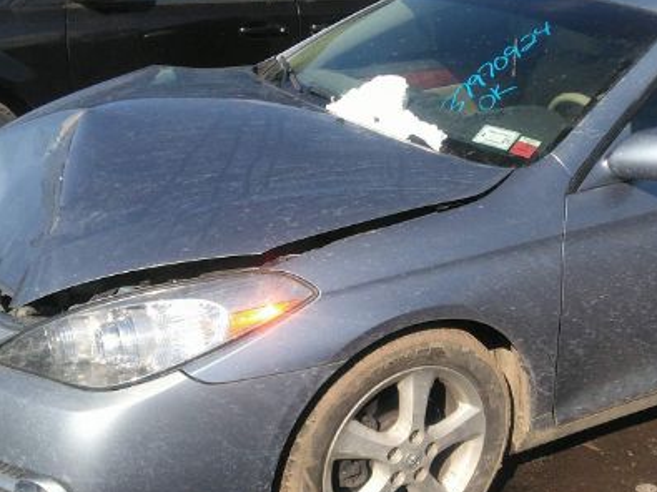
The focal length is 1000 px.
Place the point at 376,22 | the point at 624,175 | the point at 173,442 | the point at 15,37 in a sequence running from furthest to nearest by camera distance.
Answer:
1. the point at 15,37
2. the point at 376,22
3. the point at 624,175
4. the point at 173,442

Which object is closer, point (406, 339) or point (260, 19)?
point (406, 339)

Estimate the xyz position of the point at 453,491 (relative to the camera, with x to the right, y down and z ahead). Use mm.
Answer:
(356, 702, 2800)

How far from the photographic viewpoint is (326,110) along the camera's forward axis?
11.1 feet

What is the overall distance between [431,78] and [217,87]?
770 millimetres

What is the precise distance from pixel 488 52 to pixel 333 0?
240 cm

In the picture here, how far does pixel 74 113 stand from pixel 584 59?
5.29 feet

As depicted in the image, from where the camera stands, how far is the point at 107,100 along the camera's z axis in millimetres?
3474

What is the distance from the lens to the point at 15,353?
2.45m

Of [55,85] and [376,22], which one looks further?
[55,85]

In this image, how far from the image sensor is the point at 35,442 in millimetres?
2359

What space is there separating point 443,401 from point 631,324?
0.64 metres

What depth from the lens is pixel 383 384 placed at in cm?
255

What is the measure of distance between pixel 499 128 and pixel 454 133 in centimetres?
14

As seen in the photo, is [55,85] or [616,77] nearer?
[616,77]

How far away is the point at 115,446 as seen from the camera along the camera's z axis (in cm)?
232

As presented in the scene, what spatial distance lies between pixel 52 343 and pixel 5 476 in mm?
347

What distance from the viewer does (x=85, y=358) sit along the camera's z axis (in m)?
2.39

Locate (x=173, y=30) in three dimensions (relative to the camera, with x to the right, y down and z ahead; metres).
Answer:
(-0.76, -1.08, 5.25)

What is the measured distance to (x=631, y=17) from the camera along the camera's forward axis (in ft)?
10.4

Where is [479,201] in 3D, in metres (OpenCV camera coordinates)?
(0.41, -0.12, 2.70)

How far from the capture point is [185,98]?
11.0 feet

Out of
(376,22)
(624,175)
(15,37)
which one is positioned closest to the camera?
(624,175)
